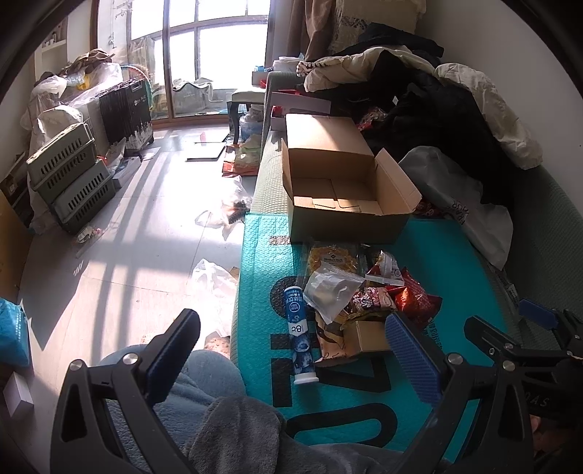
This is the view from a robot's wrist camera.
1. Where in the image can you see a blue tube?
(x=299, y=335)
